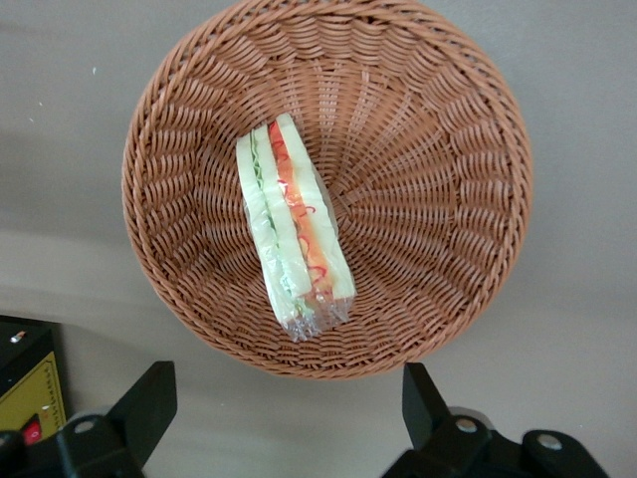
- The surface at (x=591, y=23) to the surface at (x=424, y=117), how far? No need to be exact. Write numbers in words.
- One hundred twenty-seven millimetres.
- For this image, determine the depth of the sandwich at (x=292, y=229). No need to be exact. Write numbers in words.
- Two hundred forty-one millimetres.
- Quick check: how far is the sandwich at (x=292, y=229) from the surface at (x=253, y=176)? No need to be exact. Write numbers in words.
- Fifty-four millimetres.
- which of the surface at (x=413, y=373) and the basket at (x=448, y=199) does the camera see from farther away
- The basket at (x=448, y=199).
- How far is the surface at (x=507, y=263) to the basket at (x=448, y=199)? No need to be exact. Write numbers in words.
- Sixty-nine millimetres.
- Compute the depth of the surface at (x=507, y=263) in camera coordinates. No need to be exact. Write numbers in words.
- Two hundred eighty-nine millimetres.
